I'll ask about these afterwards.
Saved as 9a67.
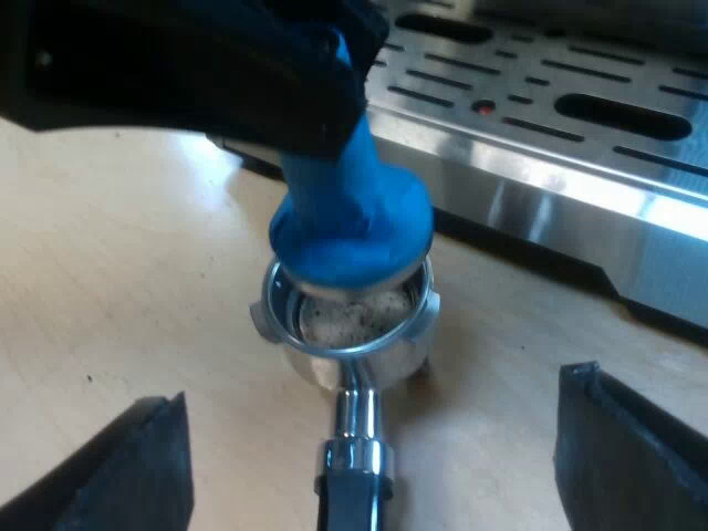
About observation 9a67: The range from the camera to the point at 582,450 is 4.1 inches.
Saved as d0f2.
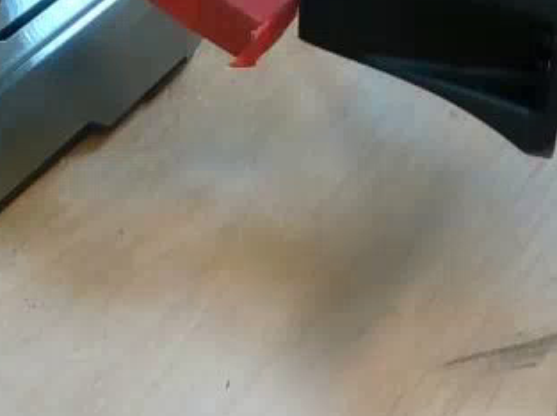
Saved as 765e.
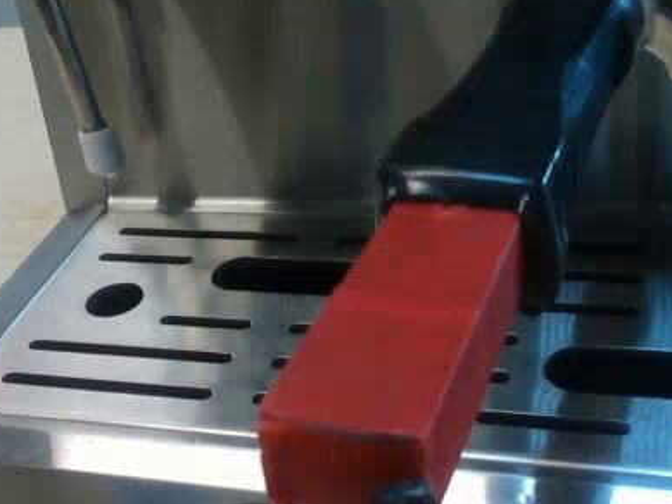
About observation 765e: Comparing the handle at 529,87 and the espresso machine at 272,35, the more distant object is the espresso machine.
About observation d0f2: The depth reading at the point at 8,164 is 14.9 inches.
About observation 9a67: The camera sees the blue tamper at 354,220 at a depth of 7.5 inches.
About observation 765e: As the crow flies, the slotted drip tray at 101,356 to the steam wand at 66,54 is 4.0 inches.
